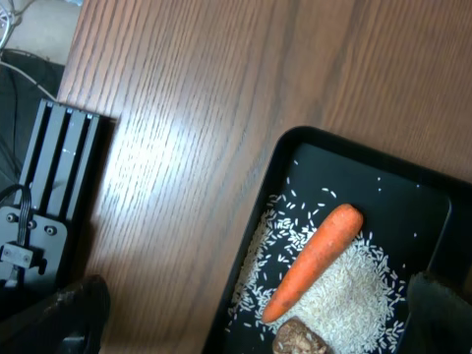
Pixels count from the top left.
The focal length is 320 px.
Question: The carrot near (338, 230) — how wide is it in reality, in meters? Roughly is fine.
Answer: 0.03 m.

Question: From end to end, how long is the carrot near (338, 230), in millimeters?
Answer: 136 mm.

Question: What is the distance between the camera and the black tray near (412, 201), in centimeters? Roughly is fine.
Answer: 30 cm.

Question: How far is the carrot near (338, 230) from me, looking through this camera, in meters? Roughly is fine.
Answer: 0.28 m.

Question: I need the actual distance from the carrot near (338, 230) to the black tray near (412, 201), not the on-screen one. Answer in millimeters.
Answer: 81 mm.

